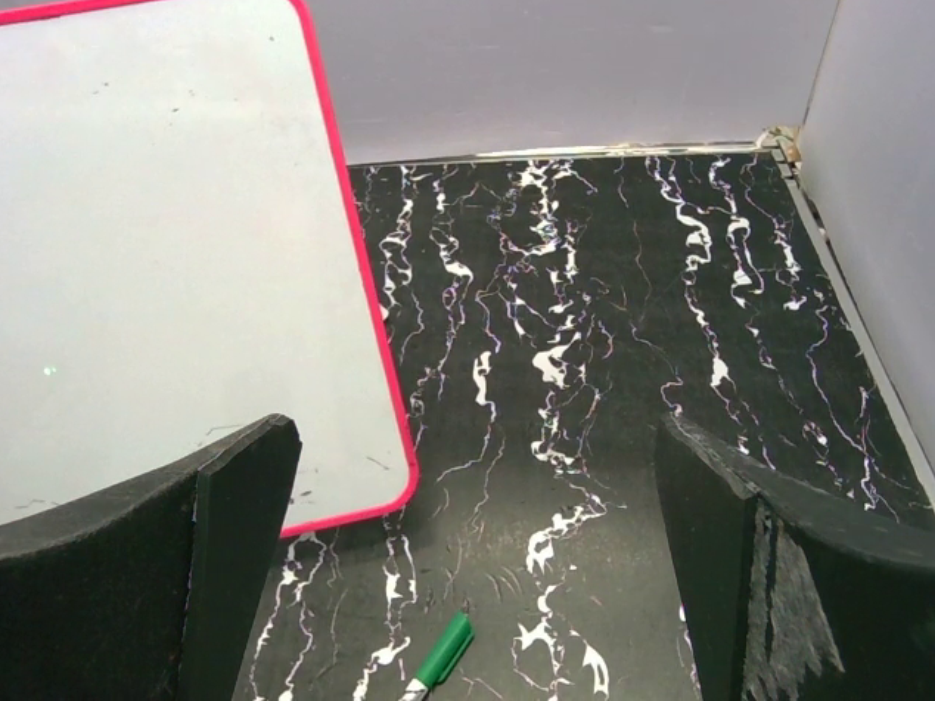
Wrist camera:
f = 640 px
sideways move to the pen: left 2 cm
depth to the pen: 35 cm
